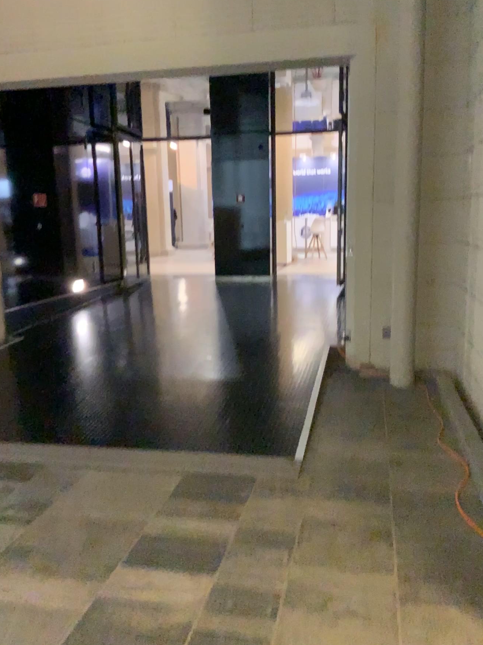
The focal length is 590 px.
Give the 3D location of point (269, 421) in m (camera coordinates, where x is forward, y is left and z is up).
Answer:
(4.02, -0.19, -0.68)

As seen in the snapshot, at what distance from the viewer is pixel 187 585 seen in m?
2.45

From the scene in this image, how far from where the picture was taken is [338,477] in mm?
3469

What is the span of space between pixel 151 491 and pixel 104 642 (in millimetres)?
1184

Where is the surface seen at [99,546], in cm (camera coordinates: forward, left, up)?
(272, 65, -103)

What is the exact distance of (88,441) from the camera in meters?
4.09

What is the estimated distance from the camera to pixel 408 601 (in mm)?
2379

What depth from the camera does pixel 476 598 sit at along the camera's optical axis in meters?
2.41

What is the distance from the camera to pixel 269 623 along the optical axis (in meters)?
2.22

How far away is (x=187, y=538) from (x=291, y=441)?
44.9 inches

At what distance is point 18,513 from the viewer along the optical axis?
3.09 m

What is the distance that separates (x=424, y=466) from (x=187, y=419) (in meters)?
1.61

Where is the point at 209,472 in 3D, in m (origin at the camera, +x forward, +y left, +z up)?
(3.50, 0.19, -0.88)

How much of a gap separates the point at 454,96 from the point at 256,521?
11.8 ft

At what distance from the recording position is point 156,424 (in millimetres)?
4127

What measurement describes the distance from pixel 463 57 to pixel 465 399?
2.61 meters

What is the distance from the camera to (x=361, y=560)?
8.73 ft

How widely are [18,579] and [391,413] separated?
2.84 m
